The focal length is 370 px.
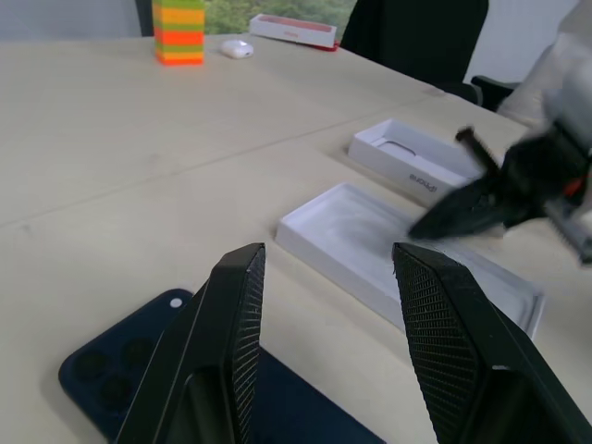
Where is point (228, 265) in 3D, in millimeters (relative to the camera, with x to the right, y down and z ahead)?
(-15, 9, 80)

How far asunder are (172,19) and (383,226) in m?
0.367

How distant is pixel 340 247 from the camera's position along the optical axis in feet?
0.888

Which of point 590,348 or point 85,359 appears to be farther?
point 590,348

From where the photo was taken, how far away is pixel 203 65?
0.521 metres

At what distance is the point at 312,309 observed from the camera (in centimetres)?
22.5

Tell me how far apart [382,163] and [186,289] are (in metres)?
0.240

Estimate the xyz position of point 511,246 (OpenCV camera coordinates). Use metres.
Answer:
(0.193, 0.020, 0.323)

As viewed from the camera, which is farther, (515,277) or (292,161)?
(292,161)

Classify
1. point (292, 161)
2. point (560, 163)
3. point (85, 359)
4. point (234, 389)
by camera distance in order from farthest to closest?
point (292, 161) > point (560, 163) > point (85, 359) > point (234, 389)

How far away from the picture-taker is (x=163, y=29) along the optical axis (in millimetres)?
447

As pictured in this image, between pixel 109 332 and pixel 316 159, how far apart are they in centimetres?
25.4

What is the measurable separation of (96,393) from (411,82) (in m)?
0.710

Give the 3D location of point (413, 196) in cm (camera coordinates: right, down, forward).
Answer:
(11.5, -2.7, 35.7)

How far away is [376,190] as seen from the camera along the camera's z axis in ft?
1.151

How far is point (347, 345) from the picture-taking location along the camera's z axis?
8.27 inches

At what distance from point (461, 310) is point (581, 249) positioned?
0.659 ft

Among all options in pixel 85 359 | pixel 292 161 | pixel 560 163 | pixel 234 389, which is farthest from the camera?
pixel 292 161

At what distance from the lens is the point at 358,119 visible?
0.477m

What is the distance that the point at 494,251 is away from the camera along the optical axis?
31.1 centimetres

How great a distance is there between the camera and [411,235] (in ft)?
0.878

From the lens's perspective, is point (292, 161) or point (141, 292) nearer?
point (141, 292)

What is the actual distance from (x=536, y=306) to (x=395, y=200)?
0.468 ft
